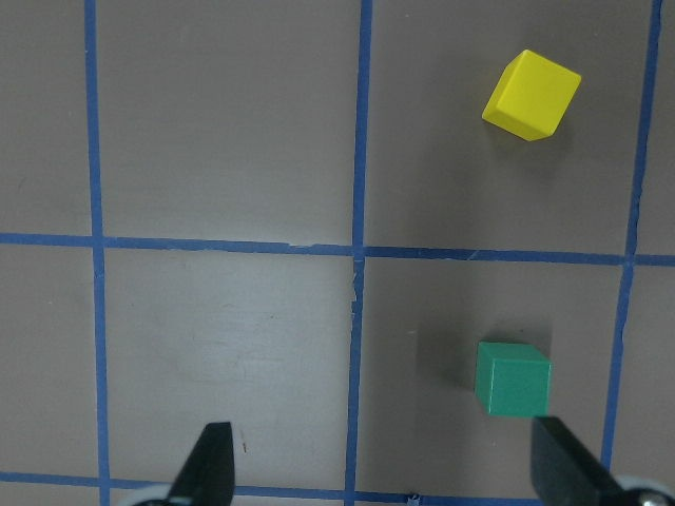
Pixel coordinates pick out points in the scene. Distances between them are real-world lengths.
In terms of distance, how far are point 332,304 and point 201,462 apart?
0.330 m

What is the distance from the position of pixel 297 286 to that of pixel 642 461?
364 mm

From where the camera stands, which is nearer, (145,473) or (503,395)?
(503,395)

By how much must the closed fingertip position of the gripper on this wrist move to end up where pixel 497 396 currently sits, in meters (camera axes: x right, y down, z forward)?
(0.117, 0.060, 0.243)

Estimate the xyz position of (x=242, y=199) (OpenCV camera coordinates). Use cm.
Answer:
(-8.8, -5.0, 44.0)

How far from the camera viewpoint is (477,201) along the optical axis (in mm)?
434

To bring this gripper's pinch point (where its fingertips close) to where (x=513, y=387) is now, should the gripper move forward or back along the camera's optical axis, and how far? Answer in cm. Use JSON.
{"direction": "forward", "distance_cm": 24.1}

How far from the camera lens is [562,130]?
42.4 centimetres

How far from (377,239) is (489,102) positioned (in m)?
0.151

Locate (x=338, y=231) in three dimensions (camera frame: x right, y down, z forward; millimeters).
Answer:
(-2, -21, 441)

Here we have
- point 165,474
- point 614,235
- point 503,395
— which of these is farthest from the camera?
point 165,474

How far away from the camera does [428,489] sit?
1.540ft

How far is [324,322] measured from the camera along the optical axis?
1.484 ft

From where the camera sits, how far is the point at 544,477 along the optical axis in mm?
135

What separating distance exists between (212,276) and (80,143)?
0.167m

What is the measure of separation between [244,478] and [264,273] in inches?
7.97

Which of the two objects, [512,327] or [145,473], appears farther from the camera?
[145,473]

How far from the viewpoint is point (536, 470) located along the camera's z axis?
0.141 metres

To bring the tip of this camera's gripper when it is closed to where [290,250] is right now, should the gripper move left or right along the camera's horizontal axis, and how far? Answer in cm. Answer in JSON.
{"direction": "left", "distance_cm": 5.8}

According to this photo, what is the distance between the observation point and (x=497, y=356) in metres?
0.409

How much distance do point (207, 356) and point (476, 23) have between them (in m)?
0.382

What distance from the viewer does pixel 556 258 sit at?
0.438 metres

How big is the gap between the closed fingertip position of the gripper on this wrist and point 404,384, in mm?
307

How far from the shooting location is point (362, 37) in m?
0.420

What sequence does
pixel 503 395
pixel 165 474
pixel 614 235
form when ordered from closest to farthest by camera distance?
pixel 503 395
pixel 614 235
pixel 165 474

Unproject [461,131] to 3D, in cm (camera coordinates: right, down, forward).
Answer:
(10.6, -10.8, 42.7)

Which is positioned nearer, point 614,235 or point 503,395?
point 503,395
